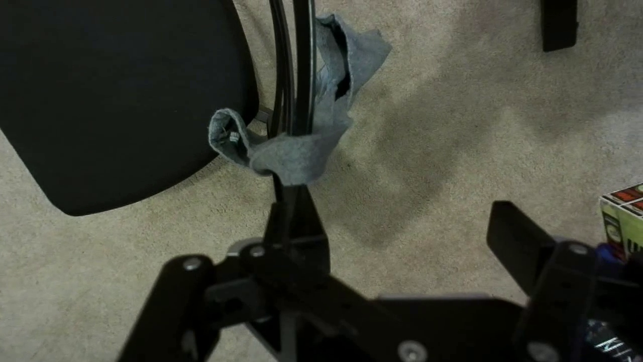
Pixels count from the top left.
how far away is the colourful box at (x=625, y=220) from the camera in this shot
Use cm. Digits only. 104.5
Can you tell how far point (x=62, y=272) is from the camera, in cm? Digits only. 128.1
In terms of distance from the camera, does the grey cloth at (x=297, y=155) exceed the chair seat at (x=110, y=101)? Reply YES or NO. NO
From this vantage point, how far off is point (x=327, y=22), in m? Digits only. 0.438
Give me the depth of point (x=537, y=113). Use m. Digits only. 1.062
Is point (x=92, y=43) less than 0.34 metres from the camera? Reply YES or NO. NO
